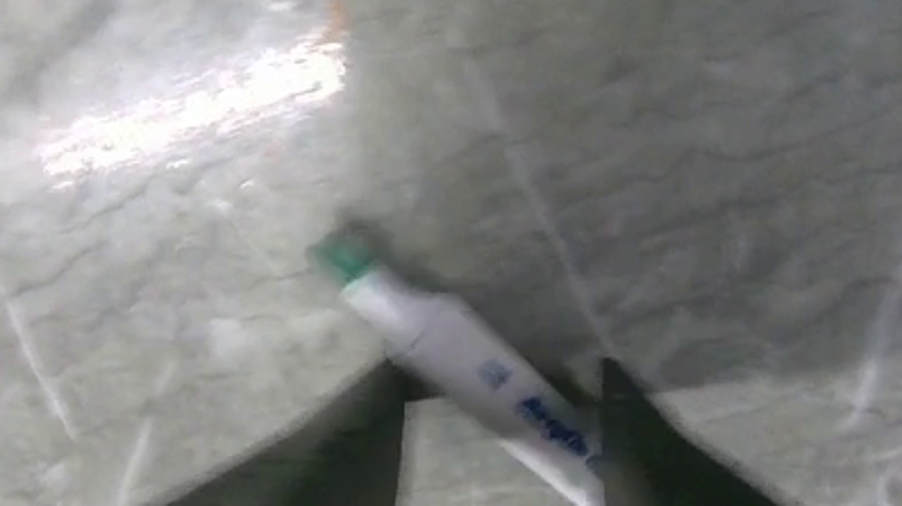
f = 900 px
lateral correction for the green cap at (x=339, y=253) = left
